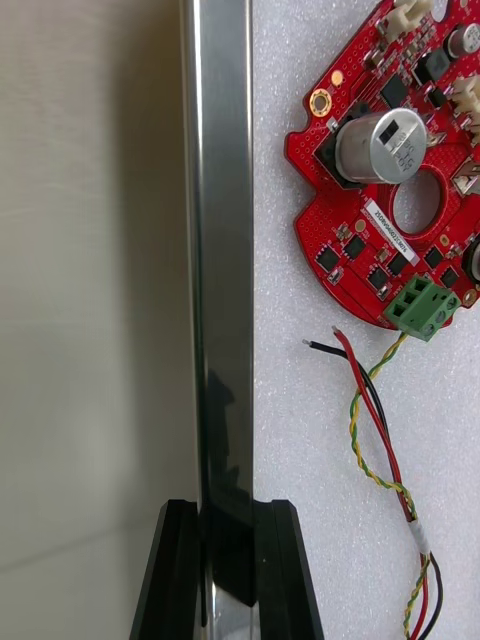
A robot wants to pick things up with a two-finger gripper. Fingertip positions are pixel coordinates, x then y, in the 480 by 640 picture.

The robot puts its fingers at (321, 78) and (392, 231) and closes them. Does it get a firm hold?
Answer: Yes

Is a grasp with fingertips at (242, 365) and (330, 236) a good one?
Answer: No

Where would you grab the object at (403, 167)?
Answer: [[366, 73], [379, 220]]

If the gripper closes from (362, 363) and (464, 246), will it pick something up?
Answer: Yes

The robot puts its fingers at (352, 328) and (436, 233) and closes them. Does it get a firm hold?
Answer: No

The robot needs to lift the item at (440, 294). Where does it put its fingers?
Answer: [[375, 353], [455, 261]]

